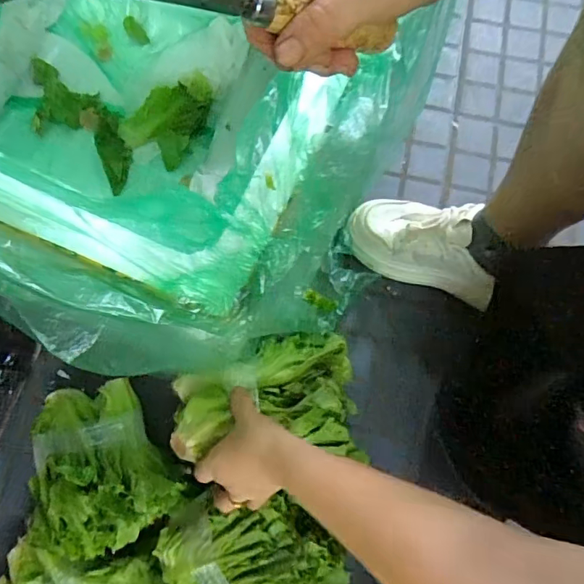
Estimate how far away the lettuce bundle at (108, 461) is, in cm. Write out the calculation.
Endpoints: (108, 380), (108, 558)
Physical size ≈ 19.1 cm
Apparent size = 558 - 380 = 178 px
Focal length ≈ 470 px
Depth = focal length × physical size / apparent size = 470 × 19.1 / 178 = 50.4 cm
